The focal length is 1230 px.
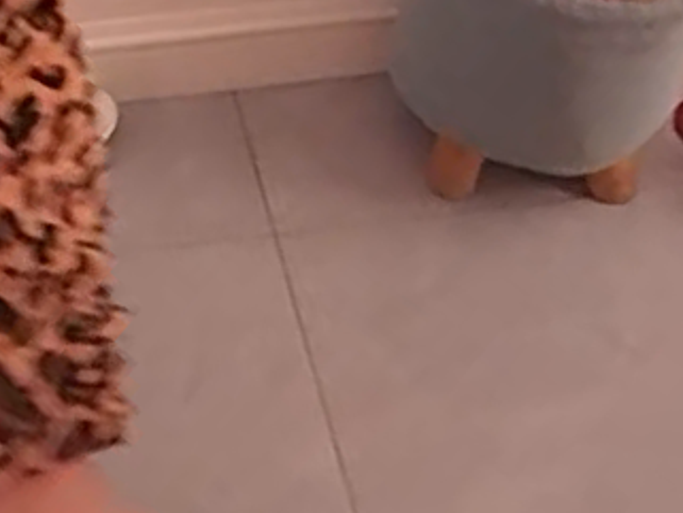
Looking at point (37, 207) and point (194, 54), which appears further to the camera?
point (194, 54)

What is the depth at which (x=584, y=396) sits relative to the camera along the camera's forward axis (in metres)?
1.034

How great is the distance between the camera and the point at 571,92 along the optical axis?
1068 mm

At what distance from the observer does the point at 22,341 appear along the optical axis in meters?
0.367

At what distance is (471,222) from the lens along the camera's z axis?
1.192 metres

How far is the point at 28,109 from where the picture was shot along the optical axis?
1.233ft

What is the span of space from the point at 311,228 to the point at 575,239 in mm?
251

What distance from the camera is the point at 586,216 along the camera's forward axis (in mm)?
1202

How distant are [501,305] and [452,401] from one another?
0.366 feet

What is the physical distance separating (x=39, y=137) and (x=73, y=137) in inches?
0.72

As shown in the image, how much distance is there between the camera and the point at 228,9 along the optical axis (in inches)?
50.19

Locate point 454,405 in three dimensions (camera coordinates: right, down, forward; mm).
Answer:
(92, 122, 1034)

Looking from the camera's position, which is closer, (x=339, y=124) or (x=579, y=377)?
(x=579, y=377)

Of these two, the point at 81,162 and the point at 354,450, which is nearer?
the point at 81,162

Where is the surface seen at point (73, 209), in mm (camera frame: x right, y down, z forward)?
(-92, -16, 416)

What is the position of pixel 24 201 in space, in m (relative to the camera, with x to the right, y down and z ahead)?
(-0.099, -0.017, 0.378)

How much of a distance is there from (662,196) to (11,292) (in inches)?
38.06

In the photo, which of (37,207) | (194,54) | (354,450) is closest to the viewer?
(37,207)

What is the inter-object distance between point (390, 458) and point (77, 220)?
24.61 inches

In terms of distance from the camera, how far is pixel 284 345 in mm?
1076

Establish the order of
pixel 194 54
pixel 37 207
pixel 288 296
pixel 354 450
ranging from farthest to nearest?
pixel 194 54 > pixel 288 296 > pixel 354 450 > pixel 37 207

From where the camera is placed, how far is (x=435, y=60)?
1.150 m

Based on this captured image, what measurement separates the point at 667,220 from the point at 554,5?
0.282 m
